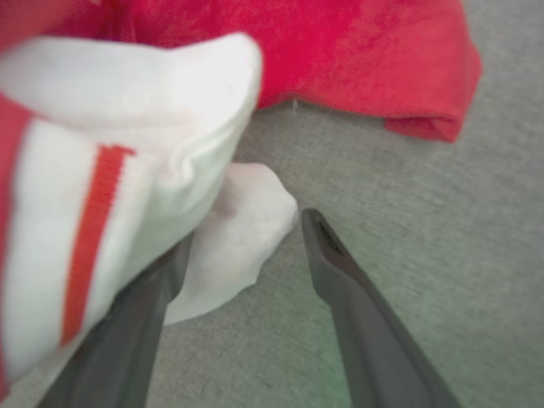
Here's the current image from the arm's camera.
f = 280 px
Operator: So which is further, the spot at (135, 394) or the spot at (243, 254)?
Robot: spot at (243, 254)
Operator: Depth of the spot at (247, 277) from the viewer, in mm? Leave out the unit.
Robot: 104
Operator: 220 mm: is the spot at (485, 165) farther than that from the camera?
Robot: no
Operator: Compute the norm of the vector from the spot at (485, 165) to the spot at (354, 15). In mm, please. Leave out the unit.
Robot: 74
